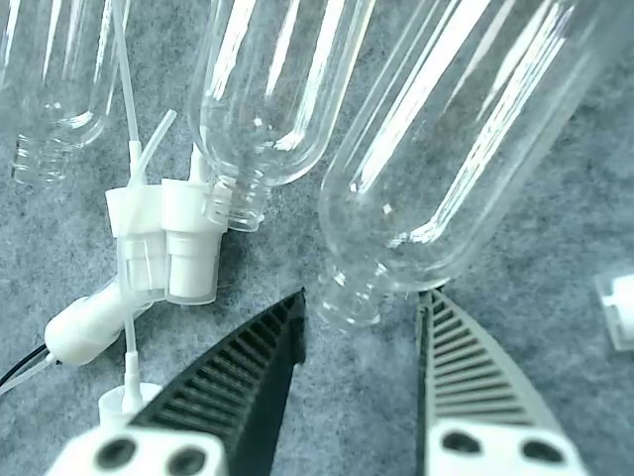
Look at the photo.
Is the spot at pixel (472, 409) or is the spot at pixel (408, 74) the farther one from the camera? the spot at pixel (408, 74)
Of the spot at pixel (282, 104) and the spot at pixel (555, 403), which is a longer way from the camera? the spot at pixel (282, 104)
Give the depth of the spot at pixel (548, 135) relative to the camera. ~10.4 centimeters
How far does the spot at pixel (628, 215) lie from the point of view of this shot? ~9.9 centimeters
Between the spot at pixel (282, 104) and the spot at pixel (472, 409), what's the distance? ~9.4 centimeters
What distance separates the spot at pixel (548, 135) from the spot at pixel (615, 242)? ~2.8 centimeters
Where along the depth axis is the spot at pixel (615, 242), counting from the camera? ~10.0 centimeters
